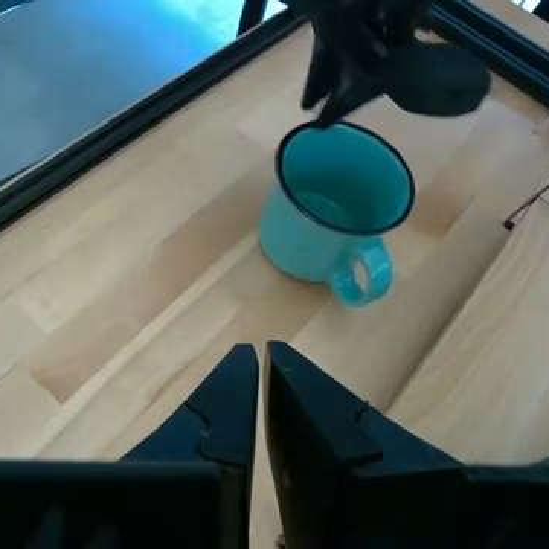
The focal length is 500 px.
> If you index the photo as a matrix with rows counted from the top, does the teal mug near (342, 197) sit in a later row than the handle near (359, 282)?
no
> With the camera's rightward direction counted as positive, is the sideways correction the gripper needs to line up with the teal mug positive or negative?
positive
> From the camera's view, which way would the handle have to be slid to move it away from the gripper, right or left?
right
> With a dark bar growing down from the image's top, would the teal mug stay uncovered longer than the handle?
no
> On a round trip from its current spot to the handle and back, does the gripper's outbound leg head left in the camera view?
no
